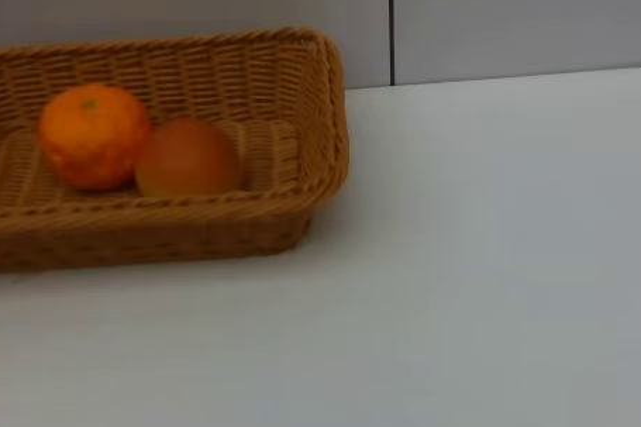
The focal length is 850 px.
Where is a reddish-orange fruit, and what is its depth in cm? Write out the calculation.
Pixel: (95, 130)
Opposite edges: (38, 137), (147, 137)
Size in the image = 147 - 38 = 109 px
Actual size: about 6.8 cm
Distance = focal length * actual size / size in the image = 850 * 6.8 / 109 = 53.0 cm
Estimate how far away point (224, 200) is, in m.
0.493
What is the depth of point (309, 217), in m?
0.520
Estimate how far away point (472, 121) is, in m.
0.639
